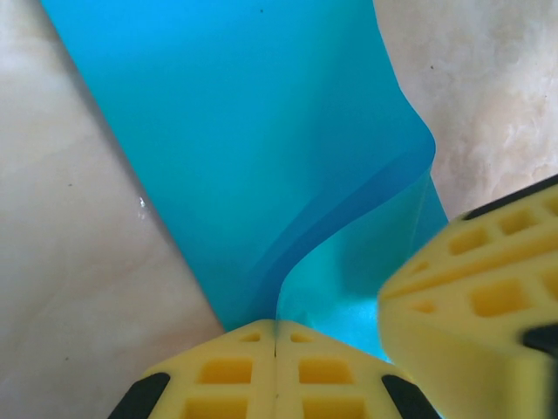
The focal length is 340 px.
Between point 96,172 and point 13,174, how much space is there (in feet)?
0.048

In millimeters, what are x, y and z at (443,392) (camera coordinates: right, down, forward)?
(35, 38, 71)

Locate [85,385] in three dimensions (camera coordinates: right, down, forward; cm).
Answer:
(-4.0, 3.7, 7.3)

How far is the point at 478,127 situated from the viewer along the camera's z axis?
14.9cm

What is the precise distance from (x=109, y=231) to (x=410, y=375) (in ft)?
0.254

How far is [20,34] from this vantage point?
0.066 meters

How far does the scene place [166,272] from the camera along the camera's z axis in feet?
0.268

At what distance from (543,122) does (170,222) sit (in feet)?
0.662

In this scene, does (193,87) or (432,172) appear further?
(432,172)

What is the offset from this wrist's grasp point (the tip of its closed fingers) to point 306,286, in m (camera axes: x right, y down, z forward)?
(0.009, -0.012, 0.008)

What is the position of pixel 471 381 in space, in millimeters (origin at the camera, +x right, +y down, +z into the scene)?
(36, 31, 62)

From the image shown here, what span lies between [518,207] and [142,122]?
9.2 centimetres

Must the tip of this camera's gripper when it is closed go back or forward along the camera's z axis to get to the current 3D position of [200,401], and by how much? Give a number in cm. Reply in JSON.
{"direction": "back", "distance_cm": 3.5}

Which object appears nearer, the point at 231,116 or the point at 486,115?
the point at 231,116

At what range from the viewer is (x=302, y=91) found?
10.1 centimetres

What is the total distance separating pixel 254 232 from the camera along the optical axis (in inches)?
3.68

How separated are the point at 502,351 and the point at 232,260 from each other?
6.0 centimetres

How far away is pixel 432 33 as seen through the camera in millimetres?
132

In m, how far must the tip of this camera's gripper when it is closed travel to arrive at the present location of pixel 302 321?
0.011

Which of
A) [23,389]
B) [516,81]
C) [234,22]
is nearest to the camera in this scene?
[23,389]

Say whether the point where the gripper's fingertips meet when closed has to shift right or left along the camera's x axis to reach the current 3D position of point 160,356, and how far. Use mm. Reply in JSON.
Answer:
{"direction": "left", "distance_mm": 28}

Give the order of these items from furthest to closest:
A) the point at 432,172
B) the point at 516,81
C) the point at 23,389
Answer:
the point at 516,81, the point at 432,172, the point at 23,389

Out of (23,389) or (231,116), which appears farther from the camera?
(231,116)

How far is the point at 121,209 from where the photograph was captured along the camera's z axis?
0.250 feet

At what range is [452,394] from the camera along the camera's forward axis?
0.069 m

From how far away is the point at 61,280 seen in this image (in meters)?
0.070
